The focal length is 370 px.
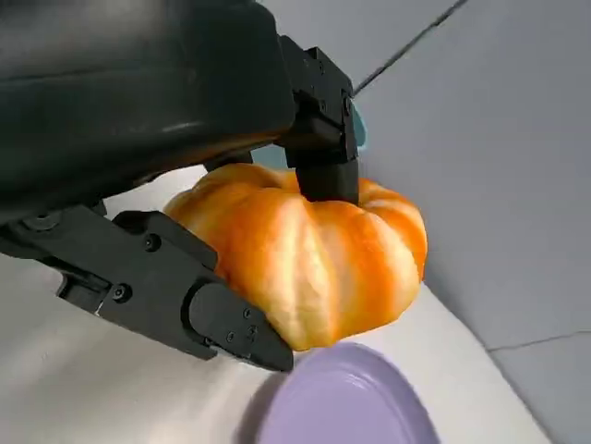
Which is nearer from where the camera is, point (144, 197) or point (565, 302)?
point (144, 197)

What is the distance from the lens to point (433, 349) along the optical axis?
39.7cm

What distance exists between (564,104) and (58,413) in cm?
41.2

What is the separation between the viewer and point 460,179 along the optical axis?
380mm

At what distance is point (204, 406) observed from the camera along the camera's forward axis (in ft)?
0.662

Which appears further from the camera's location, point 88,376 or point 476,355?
point 476,355

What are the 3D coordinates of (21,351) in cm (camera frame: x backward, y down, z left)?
(-16.0, 5.8, 12.4)

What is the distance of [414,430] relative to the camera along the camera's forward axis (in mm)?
301

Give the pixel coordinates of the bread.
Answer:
(315,249)

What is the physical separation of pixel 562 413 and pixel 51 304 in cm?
57.7

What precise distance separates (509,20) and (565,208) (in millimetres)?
185

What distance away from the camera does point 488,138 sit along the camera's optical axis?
34.7 centimetres

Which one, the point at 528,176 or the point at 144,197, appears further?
the point at 528,176

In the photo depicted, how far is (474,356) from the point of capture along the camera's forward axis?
1.482 ft

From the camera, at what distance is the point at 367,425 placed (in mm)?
276

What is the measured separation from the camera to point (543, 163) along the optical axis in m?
0.339

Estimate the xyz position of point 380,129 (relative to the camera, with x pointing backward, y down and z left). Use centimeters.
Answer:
(-37.9, -9.8, -8.4)

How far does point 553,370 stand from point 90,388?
0.498m
